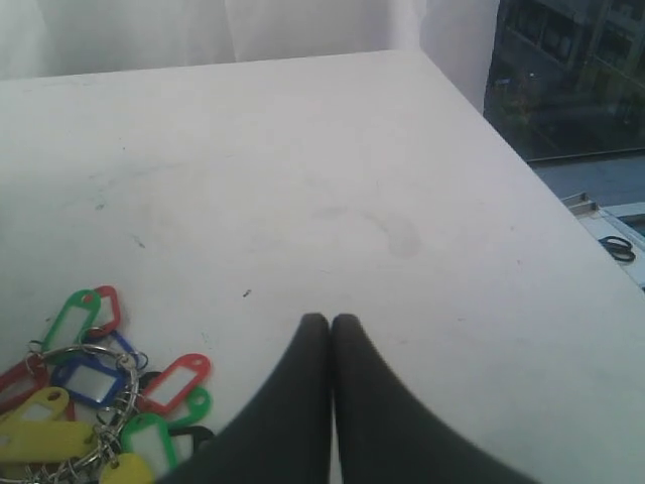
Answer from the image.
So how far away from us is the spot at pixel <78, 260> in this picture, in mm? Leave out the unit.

372

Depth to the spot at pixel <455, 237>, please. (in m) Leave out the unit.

0.386

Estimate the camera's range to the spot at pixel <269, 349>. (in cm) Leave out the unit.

30.6

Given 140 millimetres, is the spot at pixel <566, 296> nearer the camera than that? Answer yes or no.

No.

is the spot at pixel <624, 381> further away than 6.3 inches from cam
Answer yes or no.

Yes.

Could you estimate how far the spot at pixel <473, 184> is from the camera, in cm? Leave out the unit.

44.3

